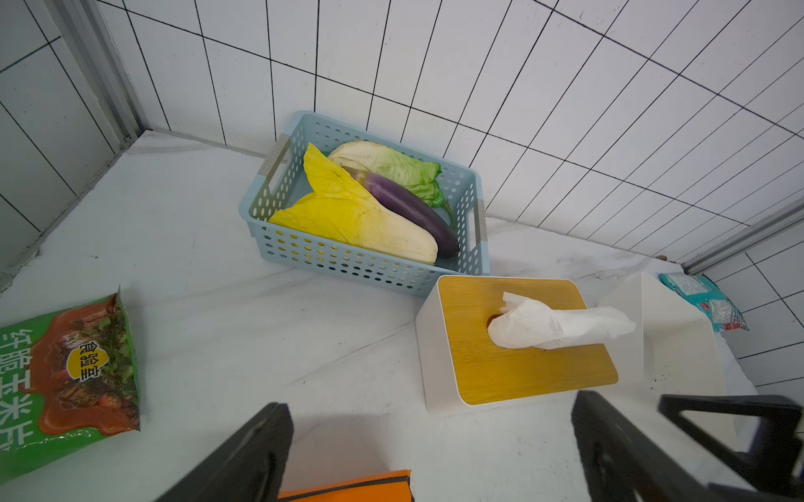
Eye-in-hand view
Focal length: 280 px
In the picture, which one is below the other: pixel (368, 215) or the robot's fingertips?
The robot's fingertips.
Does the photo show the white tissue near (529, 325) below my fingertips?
No.
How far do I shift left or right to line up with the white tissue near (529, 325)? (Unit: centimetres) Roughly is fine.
11 centimeters to the right.
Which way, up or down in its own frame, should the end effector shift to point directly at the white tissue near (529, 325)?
Down.
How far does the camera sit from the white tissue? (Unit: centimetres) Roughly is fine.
27 centimeters.
